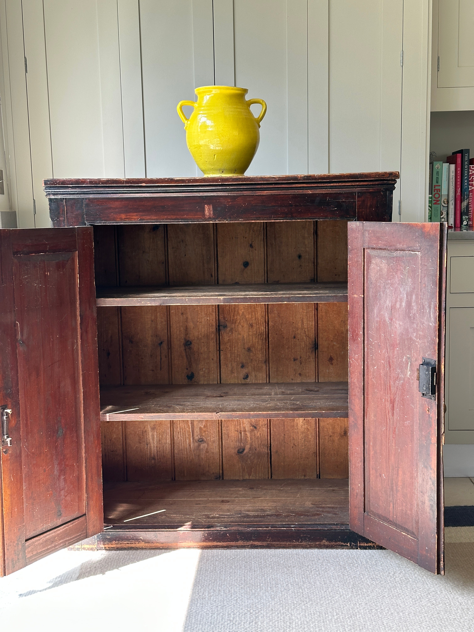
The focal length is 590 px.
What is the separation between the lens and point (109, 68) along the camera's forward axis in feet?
7.37

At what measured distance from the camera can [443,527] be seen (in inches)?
59.6

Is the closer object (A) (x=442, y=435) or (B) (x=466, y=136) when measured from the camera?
(A) (x=442, y=435)

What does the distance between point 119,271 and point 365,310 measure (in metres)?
0.97

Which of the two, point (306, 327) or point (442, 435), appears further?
point (306, 327)

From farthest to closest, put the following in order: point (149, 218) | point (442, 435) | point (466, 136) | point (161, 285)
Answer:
point (466, 136) > point (161, 285) > point (149, 218) > point (442, 435)

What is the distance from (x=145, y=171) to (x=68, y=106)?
385 mm

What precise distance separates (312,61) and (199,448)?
60.4 inches

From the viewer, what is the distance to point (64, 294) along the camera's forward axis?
1719mm

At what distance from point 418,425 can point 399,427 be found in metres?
0.07

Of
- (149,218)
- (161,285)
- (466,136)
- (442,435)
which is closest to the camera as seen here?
(442,435)

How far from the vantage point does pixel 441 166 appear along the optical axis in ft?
8.21

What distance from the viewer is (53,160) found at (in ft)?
7.49

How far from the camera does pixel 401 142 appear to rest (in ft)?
7.39

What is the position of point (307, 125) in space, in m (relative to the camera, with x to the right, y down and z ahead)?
(0.27, -0.74, 2.26)

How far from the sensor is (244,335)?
221 centimetres

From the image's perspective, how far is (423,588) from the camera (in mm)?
1646

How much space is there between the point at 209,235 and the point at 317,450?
911mm

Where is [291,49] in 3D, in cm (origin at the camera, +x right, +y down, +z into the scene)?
(21, -101, 222)

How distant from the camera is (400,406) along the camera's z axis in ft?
5.30

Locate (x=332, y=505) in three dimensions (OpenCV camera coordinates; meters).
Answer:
(0.32, 0.64, 1.98)

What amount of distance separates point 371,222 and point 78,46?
54.3 inches

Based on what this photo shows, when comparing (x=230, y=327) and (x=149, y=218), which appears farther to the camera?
(x=230, y=327)
